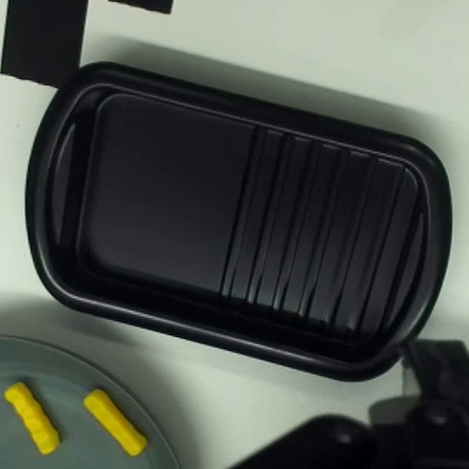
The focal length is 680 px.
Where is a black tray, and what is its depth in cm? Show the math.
Pixel: (241, 216)
Opposite edges: (28, 170), (442, 276)
Span in the image = √((442 - 28)² + (276 - 170)²) = 427 px
True span ≈ 26.0 cm
Distance = focal length · true span / span in the image = 680 · 26.0 / 427 = 41.4 cm
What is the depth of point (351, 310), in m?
0.44
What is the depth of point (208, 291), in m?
0.45
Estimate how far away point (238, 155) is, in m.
0.42
